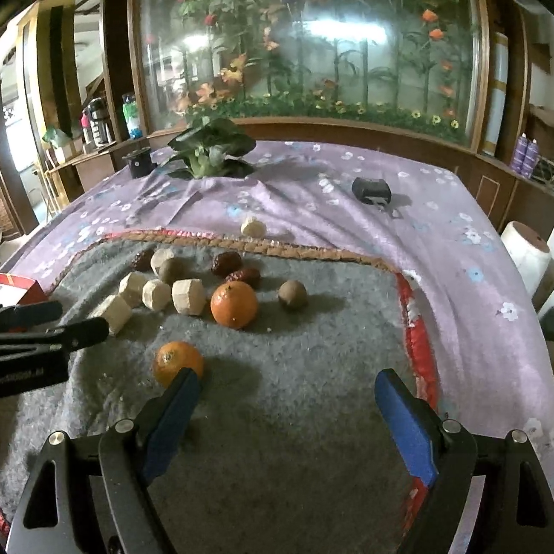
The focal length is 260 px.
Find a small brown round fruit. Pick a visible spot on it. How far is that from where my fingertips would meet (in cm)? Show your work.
Where the fingertips would meet: pixel (284, 375), depth ≈ 12.9 cm
Small brown round fruit: pixel (292, 295), depth ≈ 19.4 cm
Forward = object depth - fingertip depth = 19.4 - 12.9 = 6.5 cm
Right of the fingertips ≈ 0.7 cm
Down from the fingertips ≈ -4.2 cm
Distance = √(forward² + right² + down²) = √(6.5² + 0.7² + (-4.2)²) = 7.8 cm
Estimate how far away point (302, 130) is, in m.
1.070
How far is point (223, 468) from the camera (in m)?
0.127
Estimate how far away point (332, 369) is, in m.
0.170
